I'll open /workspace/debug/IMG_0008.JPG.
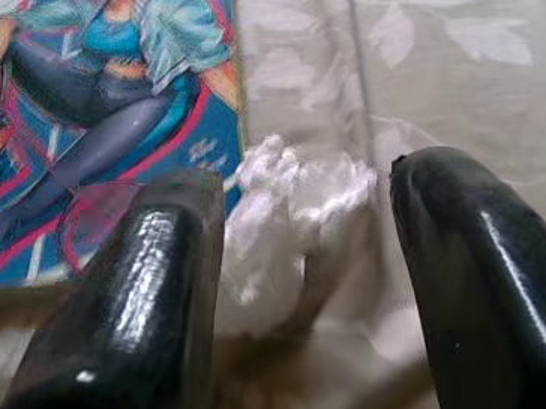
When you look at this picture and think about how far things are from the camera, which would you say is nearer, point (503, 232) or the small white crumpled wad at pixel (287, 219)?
point (503, 232)
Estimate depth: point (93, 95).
about 255 millimetres
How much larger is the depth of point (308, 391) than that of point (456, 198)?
about 108 millimetres
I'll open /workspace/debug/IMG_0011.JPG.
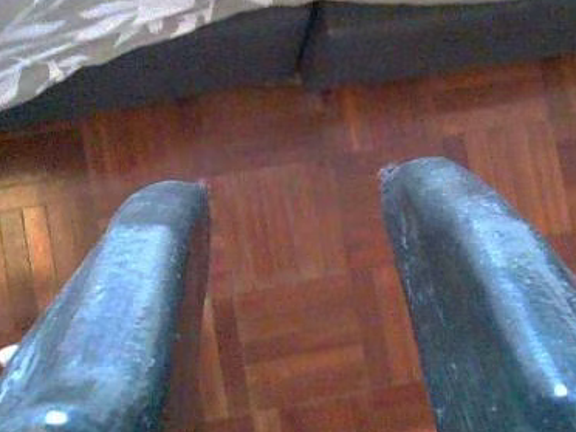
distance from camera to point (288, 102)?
about 695 millimetres
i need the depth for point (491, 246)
about 68 millimetres
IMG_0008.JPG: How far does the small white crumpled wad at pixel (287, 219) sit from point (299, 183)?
about 24 millimetres
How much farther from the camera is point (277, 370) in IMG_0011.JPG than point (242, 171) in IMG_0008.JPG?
491 millimetres
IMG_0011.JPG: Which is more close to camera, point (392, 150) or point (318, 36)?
point (318, 36)
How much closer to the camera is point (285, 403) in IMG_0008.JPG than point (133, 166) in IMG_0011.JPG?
499 millimetres
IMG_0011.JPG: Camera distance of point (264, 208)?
about 697 millimetres
